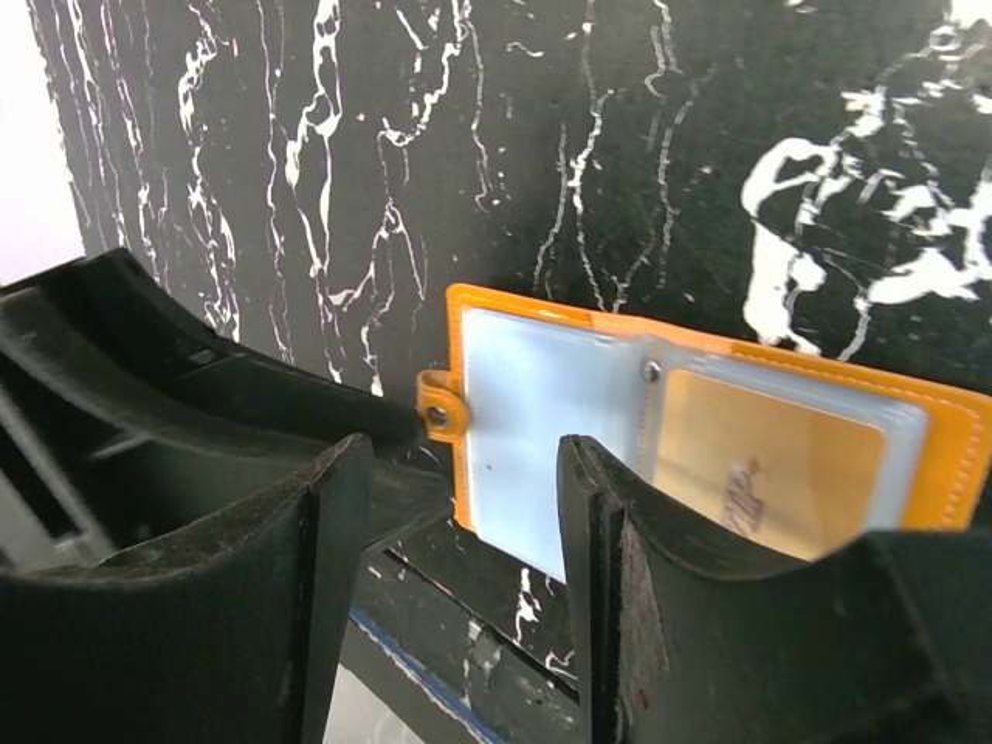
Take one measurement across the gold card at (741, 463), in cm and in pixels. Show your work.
Physical span ≈ 5.3 cm
Edge pixels: (661, 439), (870, 502)
Span in pixels = √((870 − 661)² + (502 − 439)²) = 218 px
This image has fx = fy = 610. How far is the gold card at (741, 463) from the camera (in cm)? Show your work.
Depth = focal length × physical span / span in pixels = 610 × 5.3 / 218 = 14.8 cm
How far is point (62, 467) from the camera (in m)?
0.132
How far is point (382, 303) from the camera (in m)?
0.263
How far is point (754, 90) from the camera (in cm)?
14.2
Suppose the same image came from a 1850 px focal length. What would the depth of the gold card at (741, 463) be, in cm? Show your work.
Depth = focal length × physical span / span in pixels = 1850 × 5.3 / 218 = 45.0 cm
